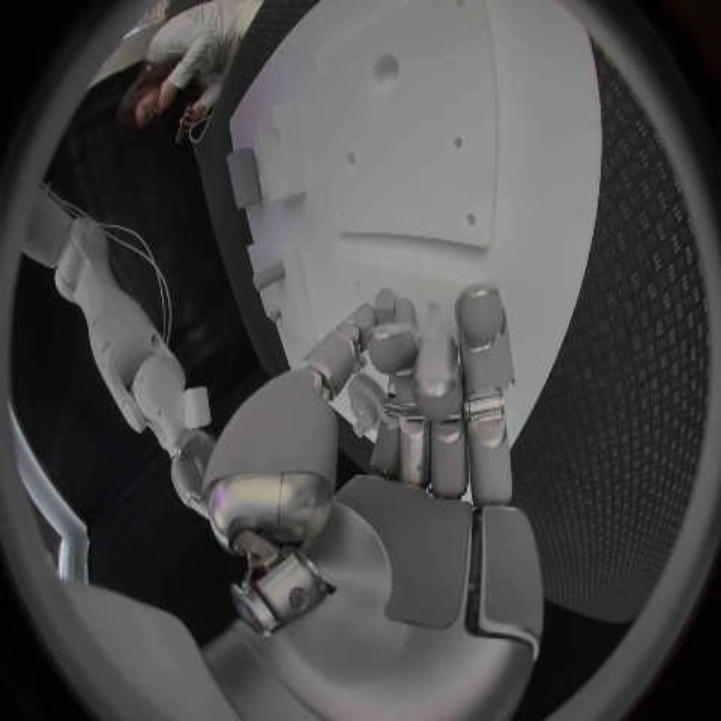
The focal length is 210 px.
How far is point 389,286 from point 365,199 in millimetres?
49

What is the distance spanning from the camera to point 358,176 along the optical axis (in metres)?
0.112

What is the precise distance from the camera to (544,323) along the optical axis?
0.082 meters

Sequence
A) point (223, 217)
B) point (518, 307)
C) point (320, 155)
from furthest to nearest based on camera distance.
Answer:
point (223, 217) > point (320, 155) > point (518, 307)

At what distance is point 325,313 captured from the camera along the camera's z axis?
21.4cm

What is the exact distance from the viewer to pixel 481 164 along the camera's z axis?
0.068m

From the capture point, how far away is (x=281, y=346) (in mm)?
403

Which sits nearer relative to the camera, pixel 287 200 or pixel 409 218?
pixel 409 218

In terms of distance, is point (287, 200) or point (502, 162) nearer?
point (502, 162)

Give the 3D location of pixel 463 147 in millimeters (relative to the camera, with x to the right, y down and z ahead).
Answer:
(47, -80, 69)

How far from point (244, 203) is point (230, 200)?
17.6 centimetres

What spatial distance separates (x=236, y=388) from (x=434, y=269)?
1.468m

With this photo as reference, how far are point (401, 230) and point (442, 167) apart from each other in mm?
39

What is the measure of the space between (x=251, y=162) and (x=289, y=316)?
166 millimetres

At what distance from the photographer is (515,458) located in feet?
0.427

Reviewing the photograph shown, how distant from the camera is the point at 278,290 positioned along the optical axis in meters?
0.250

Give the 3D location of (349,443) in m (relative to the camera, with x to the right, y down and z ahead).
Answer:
(-0.026, 0.128, 0.376)

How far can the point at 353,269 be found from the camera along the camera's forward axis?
15.1cm

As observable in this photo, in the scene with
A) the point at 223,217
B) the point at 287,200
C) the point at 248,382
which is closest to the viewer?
the point at 287,200

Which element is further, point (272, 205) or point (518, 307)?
point (272, 205)

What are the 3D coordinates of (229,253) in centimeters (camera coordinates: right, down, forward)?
(-32.5, -20.8, 40.8)

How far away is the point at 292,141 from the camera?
0.123 m

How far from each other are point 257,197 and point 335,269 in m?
0.138
